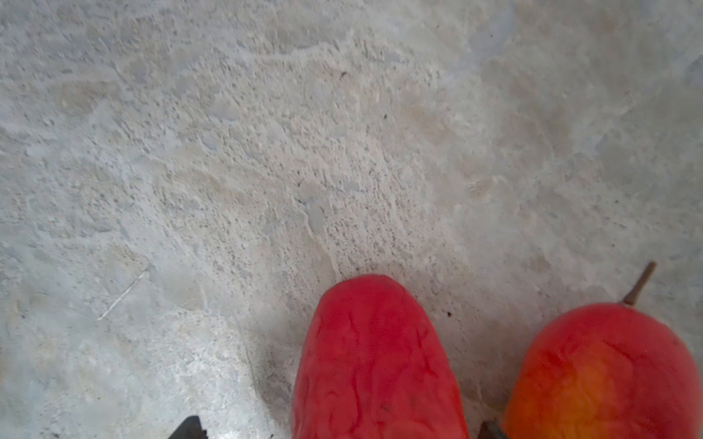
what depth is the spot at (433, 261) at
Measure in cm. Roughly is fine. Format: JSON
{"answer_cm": 12}

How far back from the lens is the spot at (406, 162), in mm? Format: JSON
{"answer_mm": 127}

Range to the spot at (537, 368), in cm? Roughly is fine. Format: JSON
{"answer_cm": 10}

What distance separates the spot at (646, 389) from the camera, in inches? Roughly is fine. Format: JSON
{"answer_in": 4}

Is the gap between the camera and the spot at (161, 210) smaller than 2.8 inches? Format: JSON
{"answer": false}

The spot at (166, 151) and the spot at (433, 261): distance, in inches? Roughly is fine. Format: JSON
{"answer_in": 4}

